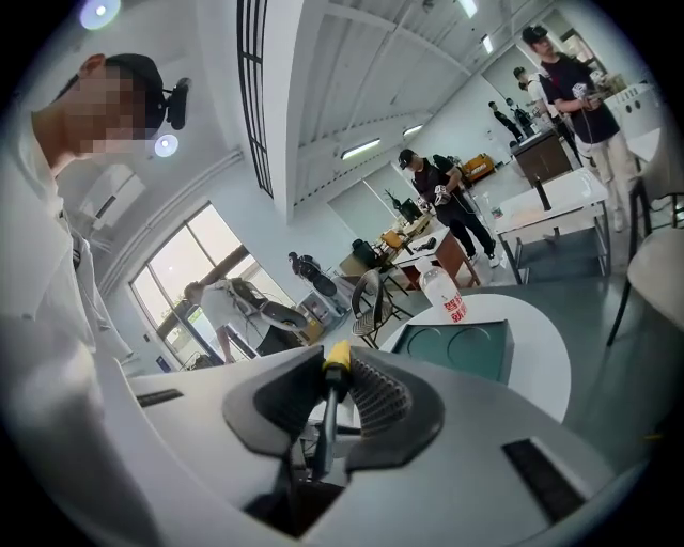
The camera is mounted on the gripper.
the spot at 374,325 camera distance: 1.13 m
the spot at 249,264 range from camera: 3.72 m
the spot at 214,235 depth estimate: 3.46 m
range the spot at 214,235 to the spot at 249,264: 1.23 m
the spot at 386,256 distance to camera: 3.99 m
